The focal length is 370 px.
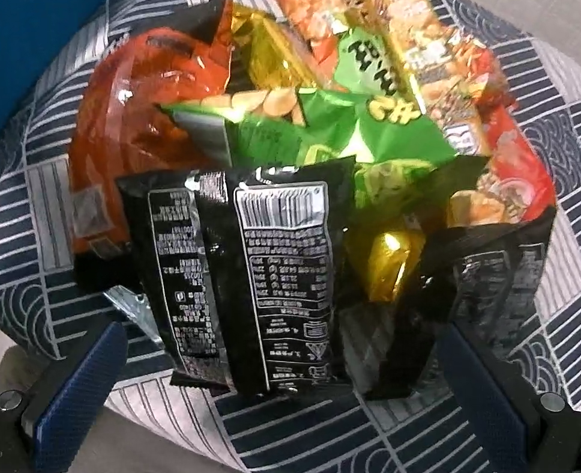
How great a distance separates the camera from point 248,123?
0.139m

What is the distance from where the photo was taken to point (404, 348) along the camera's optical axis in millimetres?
168

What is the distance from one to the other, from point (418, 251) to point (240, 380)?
98 millimetres

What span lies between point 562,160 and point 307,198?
273 millimetres

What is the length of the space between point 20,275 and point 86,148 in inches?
3.86

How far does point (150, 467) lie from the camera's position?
26.7 cm

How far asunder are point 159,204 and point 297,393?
97 mm

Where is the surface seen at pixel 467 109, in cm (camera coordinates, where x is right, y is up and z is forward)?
(9.9, 7.0, 18.1)

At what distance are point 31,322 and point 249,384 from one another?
0.131 metres

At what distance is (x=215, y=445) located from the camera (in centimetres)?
15.8

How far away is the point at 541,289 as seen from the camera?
22.1 centimetres

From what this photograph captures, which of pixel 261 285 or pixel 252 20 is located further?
pixel 252 20

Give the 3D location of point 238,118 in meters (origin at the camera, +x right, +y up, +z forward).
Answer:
(-0.020, 0.046, 0.139)

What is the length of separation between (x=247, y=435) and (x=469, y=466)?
129mm

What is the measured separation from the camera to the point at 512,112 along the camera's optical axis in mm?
257

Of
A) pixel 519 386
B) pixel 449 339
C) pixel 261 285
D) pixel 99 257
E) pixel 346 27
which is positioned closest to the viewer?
pixel 519 386

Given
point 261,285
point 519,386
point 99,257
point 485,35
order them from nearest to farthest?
point 519,386 < point 261,285 < point 99,257 < point 485,35

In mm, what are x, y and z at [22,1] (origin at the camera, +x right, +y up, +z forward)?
(-204, 175, 182)

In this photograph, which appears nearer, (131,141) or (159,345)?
(131,141)

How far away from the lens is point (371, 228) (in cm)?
16.9

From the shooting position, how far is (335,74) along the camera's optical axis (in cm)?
21.4

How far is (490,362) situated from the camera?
0.271 ft

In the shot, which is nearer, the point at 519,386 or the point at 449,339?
the point at 519,386
